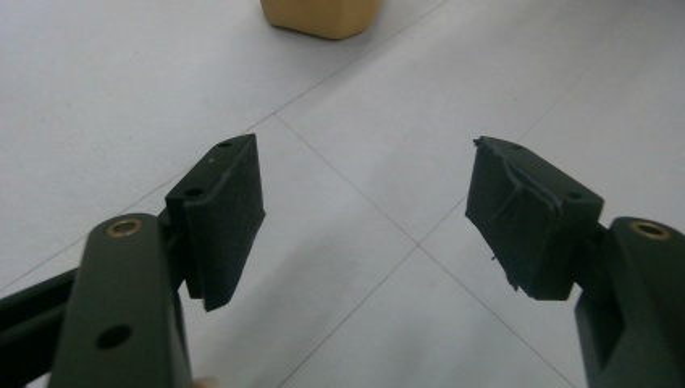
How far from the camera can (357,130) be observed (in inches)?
6.68

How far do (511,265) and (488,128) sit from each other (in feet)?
0.327

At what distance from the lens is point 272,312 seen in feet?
0.416

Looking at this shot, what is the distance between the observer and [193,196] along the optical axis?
0.078 metres

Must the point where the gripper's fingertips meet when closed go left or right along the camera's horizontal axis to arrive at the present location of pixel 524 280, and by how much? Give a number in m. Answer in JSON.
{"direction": "right", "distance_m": 0.041}

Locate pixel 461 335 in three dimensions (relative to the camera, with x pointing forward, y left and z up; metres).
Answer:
(0.126, -0.043, -0.051)

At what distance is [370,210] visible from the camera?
0.149 metres

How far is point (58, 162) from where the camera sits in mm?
153

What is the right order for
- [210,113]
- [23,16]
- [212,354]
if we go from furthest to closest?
1. [23,16]
2. [210,113]
3. [212,354]

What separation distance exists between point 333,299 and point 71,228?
10.8 centimetres

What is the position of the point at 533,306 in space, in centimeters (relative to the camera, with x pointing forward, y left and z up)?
(13.3, -7.3, -4.3)

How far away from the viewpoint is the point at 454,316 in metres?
0.129

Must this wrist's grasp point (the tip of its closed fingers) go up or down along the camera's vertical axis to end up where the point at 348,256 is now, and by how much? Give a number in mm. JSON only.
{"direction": "down", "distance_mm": 29}

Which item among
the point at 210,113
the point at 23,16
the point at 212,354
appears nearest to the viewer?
the point at 212,354

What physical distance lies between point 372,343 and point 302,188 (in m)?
0.068

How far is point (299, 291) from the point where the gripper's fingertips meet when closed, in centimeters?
5.2

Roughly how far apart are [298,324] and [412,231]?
0.058m

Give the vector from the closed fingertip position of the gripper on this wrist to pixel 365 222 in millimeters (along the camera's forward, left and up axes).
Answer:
(39, -5, -16)

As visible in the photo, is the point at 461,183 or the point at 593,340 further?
the point at 461,183

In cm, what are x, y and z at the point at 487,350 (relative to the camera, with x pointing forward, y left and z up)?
(12.4, -5.1, -5.5)

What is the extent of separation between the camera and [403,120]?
174mm

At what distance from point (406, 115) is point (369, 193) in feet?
0.162

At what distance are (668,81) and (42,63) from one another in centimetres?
33.8

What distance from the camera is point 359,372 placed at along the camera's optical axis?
0.119 metres

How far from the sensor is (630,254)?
6.5 cm

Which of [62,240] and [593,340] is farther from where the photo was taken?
[62,240]

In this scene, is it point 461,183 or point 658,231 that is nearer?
point 658,231
